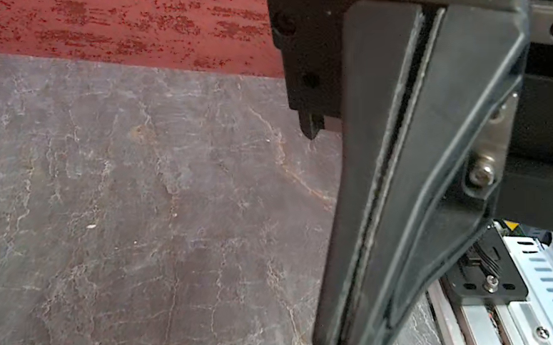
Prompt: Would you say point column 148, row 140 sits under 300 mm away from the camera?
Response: No

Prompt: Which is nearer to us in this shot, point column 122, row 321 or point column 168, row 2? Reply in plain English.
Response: In the comparison between point column 122, row 321 and point column 168, row 2, the closer to the camera is point column 122, row 321.

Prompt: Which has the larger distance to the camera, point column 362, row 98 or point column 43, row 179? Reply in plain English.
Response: Of point column 362, row 98 and point column 43, row 179, the one with the larger depth is point column 43, row 179.

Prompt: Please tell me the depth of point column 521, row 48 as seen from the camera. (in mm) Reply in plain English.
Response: From the lens, point column 521, row 48 is about 102 mm away.

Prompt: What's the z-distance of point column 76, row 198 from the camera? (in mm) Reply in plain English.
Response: Measured from the camera, point column 76, row 198 is 444 mm away.

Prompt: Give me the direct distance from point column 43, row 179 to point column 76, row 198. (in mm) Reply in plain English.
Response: Measured point to point, point column 43, row 179 and point column 76, row 198 are 39 mm apart.

